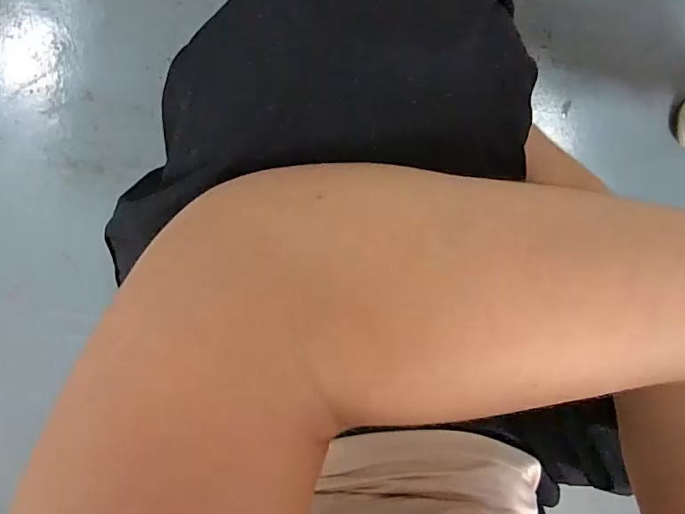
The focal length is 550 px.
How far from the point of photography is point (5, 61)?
56.5 cm

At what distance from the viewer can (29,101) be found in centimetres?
59.5

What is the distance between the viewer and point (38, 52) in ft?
1.836

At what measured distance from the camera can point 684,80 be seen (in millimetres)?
580

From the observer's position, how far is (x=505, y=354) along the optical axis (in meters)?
0.123

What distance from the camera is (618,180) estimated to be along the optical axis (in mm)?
633

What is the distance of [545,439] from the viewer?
0.387 metres

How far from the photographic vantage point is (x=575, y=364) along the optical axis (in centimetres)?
12.6

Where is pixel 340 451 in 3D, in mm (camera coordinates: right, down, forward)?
(-2, 124, 335)

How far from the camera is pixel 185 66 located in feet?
0.662
